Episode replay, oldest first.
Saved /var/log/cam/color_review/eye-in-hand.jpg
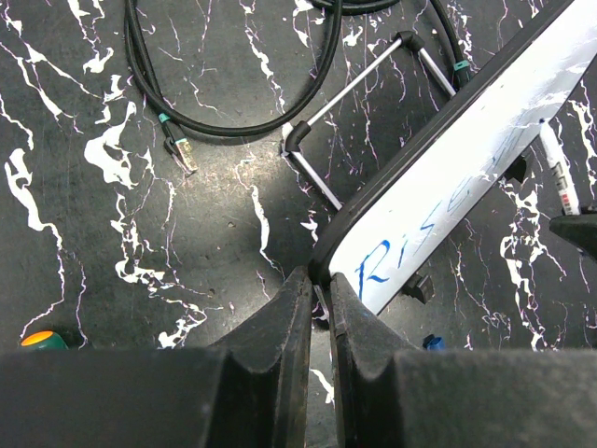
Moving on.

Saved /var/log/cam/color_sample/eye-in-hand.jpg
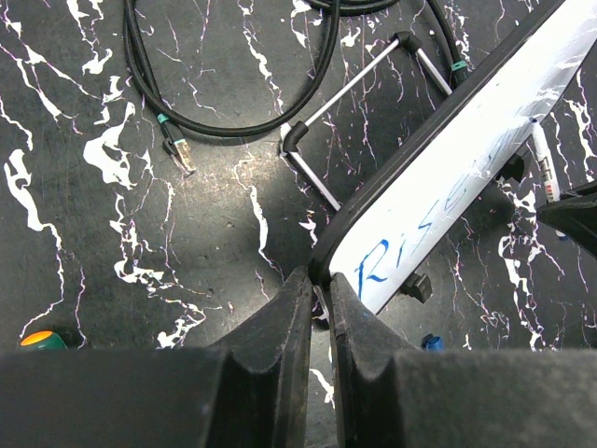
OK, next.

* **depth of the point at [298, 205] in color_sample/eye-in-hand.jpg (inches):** 12.4
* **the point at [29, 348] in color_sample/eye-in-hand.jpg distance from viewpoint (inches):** 9.7
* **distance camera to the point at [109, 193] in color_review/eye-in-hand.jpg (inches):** 10.9
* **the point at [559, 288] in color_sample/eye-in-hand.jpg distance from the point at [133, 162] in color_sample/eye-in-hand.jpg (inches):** 16.0
